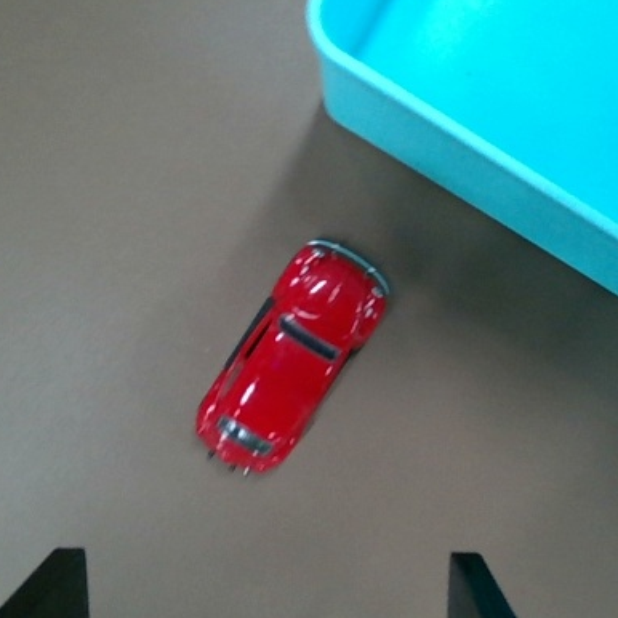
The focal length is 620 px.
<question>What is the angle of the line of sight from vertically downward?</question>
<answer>Around 4°</answer>
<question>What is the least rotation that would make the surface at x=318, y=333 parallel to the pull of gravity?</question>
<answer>Around 81°</answer>
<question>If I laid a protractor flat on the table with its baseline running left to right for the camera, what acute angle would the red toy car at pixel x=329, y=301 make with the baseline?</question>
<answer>Around 56°</answer>
